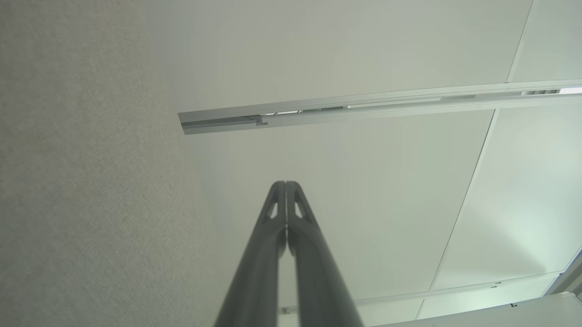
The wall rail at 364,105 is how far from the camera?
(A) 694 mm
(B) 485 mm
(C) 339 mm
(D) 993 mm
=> (A)
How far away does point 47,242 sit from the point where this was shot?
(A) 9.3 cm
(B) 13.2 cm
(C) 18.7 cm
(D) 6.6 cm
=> (B)
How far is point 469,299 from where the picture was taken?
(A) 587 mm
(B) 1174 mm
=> (B)
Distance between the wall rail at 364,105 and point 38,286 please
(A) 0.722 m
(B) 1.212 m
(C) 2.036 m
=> (A)
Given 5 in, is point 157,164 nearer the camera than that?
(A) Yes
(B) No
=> (B)
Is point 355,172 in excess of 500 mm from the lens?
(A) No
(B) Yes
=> (B)
